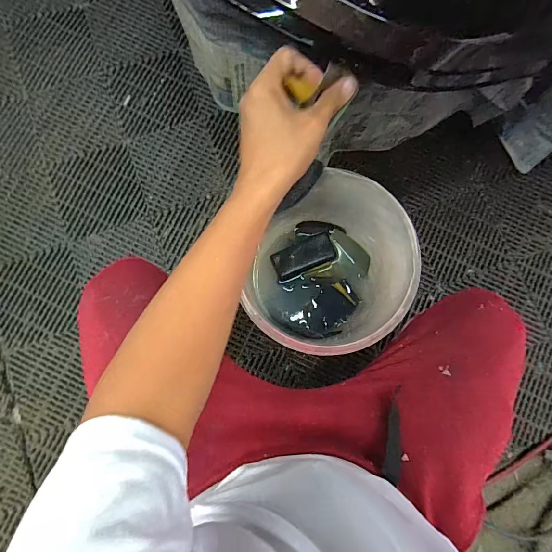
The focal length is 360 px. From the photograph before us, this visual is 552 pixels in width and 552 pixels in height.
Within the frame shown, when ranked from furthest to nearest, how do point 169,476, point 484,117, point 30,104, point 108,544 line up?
point 30,104 > point 484,117 > point 169,476 > point 108,544

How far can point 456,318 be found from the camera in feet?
1.734

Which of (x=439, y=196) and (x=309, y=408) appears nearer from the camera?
(x=309, y=408)

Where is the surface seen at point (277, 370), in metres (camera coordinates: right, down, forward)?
(0.006, 0.219, 0.844)

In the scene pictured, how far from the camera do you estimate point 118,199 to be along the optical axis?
35.64 inches

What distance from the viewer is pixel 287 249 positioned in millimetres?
819

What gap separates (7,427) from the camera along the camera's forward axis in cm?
81.9

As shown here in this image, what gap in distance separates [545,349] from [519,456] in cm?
25.5

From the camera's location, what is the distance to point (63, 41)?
36.96 inches

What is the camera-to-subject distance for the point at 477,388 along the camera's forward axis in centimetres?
47.9

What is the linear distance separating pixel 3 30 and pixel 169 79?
0.436 metres

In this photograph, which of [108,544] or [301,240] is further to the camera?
[301,240]

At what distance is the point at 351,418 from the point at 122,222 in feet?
2.329

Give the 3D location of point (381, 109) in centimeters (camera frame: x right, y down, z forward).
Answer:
(17.9, -28.1, 59.7)

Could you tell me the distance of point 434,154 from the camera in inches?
35.23

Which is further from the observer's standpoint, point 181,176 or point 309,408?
point 181,176

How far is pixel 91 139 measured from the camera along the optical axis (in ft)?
2.983

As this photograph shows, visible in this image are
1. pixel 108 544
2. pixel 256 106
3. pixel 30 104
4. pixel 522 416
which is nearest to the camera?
pixel 108 544

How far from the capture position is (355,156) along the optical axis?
0.883 metres

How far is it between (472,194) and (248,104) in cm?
76.5

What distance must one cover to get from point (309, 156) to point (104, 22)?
3.122ft

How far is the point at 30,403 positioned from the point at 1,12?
3.216 feet

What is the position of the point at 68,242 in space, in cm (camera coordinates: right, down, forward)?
(-49.5, -8.2, 87.9)
